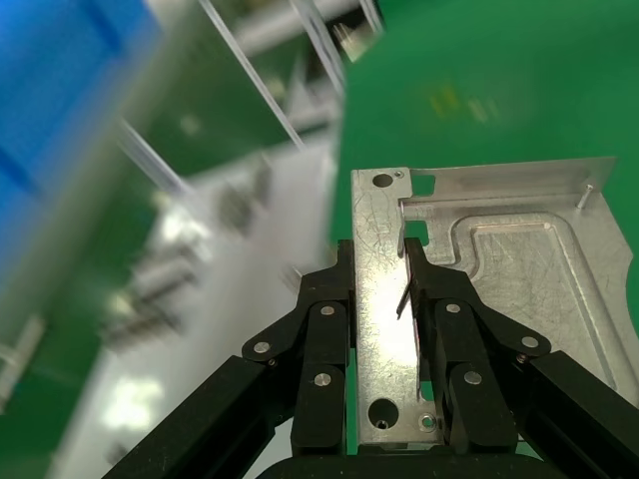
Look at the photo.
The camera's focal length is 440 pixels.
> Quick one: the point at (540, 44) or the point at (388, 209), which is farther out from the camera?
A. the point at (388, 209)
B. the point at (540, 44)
B
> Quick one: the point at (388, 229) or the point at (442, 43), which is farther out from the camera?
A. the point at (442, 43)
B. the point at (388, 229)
A
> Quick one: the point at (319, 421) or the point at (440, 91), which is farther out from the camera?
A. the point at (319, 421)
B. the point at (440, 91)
B
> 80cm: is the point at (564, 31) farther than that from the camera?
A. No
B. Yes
A
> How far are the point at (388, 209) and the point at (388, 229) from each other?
1.0cm.
